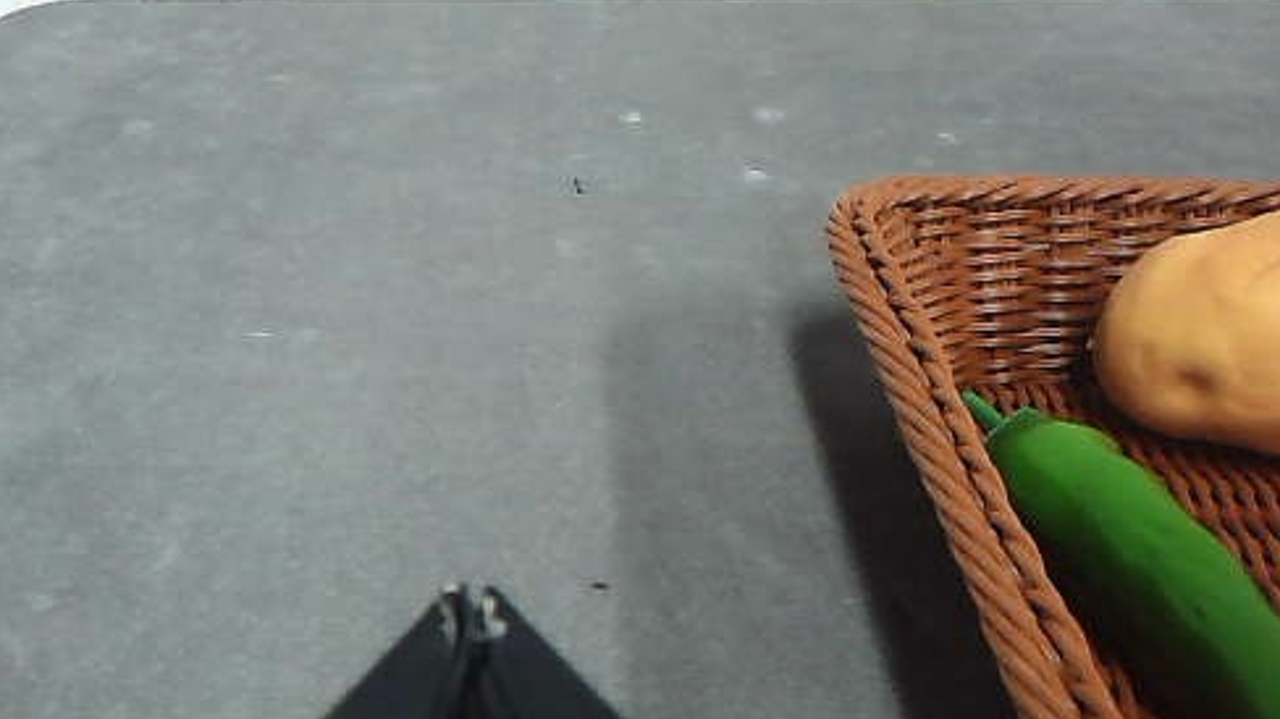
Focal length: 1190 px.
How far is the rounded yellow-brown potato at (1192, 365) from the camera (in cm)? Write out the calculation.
True size ≈ 5.4 cm
Opposite edges: (1192, 234), (1192, 436)
Apparent size = 436 - 234 = 202 px
Depth = focal length * true size / apparent size = 1190 * 5.4 / 202 = 31.8 cm
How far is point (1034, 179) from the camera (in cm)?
35.8
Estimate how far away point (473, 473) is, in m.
0.34
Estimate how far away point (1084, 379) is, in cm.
36.0
